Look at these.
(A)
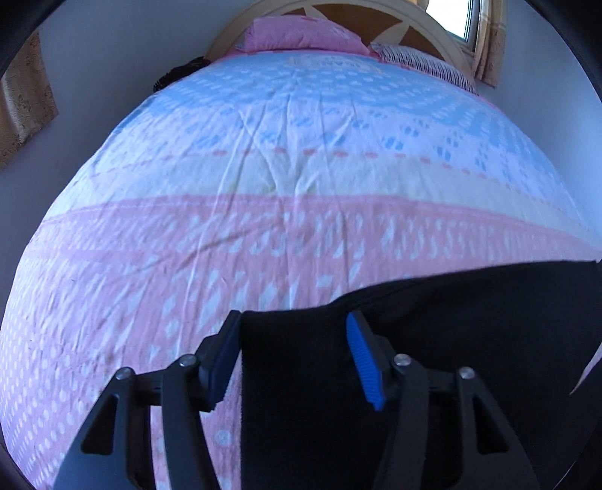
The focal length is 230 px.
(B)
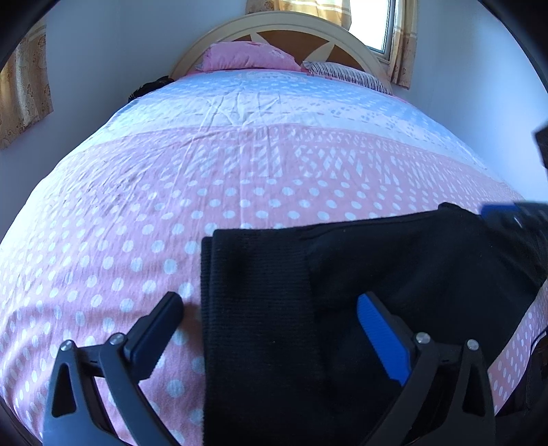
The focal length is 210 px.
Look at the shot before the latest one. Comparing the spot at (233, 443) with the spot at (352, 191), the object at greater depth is the spot at (352, 191).
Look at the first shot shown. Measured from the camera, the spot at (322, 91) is 0.33 meters away.
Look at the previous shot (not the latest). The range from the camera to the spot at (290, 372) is 0.10 meters.
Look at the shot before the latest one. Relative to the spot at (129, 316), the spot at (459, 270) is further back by 0.02 meters.
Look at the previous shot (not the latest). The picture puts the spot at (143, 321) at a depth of 0.11 meters.
